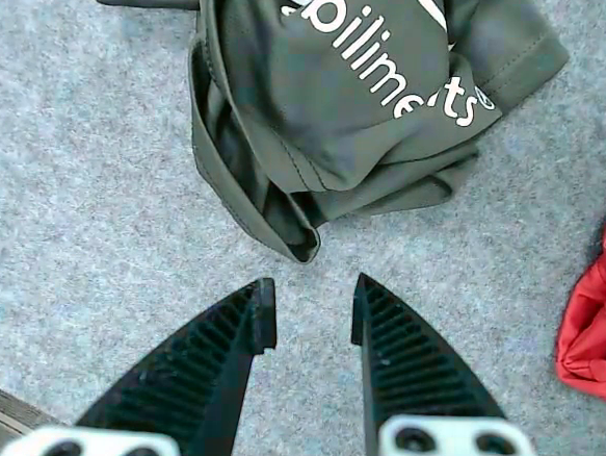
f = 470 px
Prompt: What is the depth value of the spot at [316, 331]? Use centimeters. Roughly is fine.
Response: Approximately 27 cm

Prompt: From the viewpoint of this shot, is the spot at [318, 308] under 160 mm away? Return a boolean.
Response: False

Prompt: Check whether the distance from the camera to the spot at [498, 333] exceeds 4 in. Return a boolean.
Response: True

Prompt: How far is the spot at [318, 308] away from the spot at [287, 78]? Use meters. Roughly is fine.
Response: Approximately 0.13 m

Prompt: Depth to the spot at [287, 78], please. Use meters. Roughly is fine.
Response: Approximately 0.17 m

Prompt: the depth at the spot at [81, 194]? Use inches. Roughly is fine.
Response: Approximately 10 in

